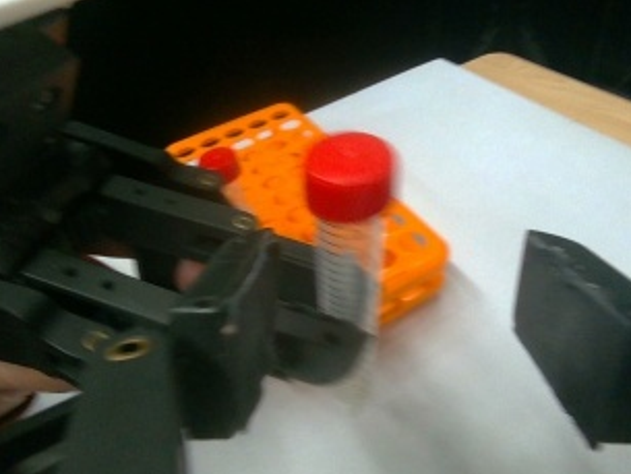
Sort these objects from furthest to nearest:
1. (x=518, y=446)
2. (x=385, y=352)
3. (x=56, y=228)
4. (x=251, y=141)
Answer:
(x=251, y=141), (x=385, y=352), (x=518, y=446), (x=56, y=228)

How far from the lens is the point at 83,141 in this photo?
6.29 inches

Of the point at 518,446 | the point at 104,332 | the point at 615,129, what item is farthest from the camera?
the point at 615,129

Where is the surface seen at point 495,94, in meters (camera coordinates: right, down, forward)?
(0.192, -0.152, 0.464)

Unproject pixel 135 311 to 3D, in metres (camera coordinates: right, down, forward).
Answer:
(-0.046, 0.019, 0.120)

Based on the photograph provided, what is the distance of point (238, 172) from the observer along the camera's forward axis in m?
0.234

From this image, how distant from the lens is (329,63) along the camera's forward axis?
1.077 m

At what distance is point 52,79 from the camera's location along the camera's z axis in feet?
0.455

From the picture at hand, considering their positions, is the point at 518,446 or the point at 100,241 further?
the point at 518,446

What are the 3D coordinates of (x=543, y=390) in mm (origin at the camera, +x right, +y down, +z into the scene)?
(126, 85, 238)

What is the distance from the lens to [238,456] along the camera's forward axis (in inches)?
9.74

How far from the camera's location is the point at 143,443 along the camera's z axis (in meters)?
0.052

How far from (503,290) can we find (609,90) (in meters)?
1.403

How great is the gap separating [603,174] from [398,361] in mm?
238

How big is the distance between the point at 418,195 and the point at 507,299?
122 mm

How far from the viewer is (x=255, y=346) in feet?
0.272

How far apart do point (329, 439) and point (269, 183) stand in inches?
7.26

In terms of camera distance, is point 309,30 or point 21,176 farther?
point 309,30

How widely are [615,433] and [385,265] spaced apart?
19.8 cm

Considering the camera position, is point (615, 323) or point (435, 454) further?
point (435, 454)

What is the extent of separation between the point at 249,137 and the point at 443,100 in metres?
0.219

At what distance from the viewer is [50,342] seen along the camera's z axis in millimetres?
112

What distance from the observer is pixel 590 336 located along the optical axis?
7.2cm
